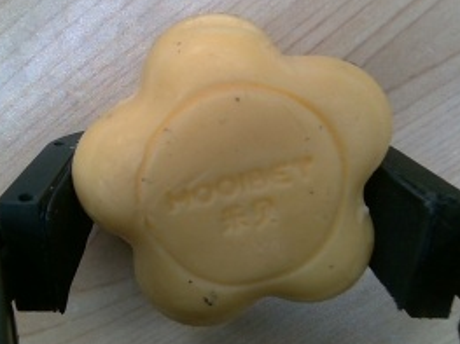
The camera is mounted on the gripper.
In reality, the soap is 2.2 inches wide.
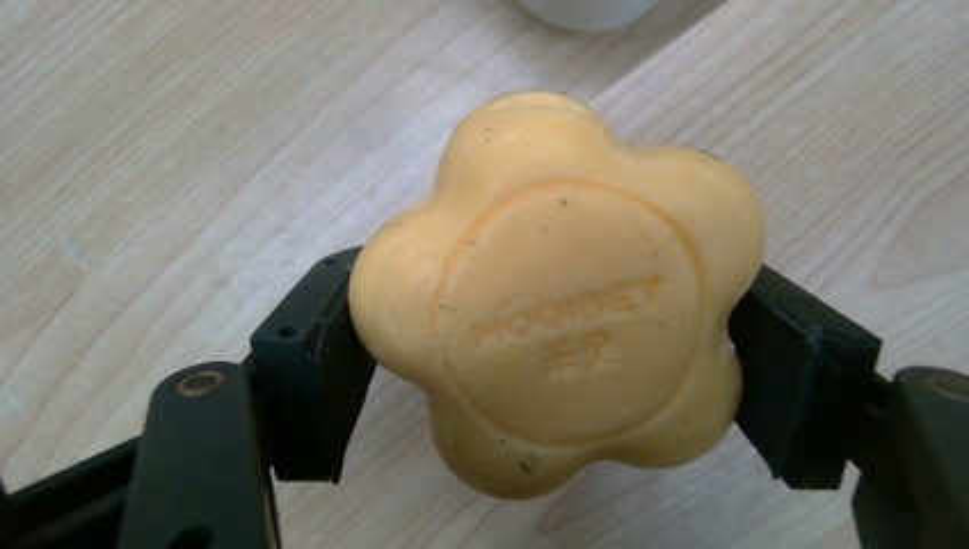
In reality, the yellow flower-shaped soap is 2.3 inches wide.
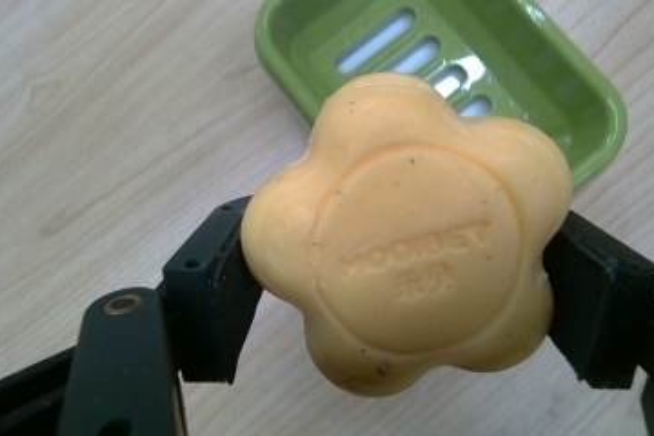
In reality, the orange flower-shaped soap bar is 2.3 inches wide.
